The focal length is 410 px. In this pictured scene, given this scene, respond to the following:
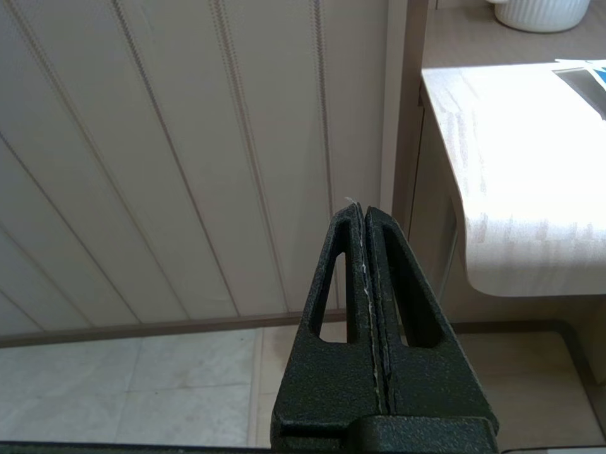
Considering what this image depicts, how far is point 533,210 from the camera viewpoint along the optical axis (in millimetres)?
283

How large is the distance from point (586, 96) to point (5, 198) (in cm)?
91.8

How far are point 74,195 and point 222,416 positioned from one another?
62.2cm

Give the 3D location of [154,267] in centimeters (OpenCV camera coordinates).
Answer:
(-33.4, 9.0, 94.0)

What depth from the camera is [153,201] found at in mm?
778

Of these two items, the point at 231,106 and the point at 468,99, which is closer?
the point at 468,99

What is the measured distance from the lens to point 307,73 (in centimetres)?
56.9

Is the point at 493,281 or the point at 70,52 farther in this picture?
the point at 70,52

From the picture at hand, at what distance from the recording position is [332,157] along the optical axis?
0.68m

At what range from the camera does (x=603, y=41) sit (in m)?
0.44

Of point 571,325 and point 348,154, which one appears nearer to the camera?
point 348,154

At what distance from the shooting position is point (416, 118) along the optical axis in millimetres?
511

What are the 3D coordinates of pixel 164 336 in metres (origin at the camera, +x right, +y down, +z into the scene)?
(-0.392, 0.311, 1.180)

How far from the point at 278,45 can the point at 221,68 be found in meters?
0.09

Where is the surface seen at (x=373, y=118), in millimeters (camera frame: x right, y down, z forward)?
(107, -166, 617)

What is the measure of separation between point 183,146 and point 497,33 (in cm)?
48.3

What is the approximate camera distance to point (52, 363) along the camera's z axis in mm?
1180

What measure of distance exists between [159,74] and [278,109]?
171 mm

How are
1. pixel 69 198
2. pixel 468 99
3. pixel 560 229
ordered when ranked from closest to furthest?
pixel 560 229
pixel 468 99
pixel 69 198

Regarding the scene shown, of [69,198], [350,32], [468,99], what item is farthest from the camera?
[69,198]

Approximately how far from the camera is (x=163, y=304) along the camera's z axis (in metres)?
1.07

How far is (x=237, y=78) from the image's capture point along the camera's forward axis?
0.58 metres

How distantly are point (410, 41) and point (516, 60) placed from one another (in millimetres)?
121
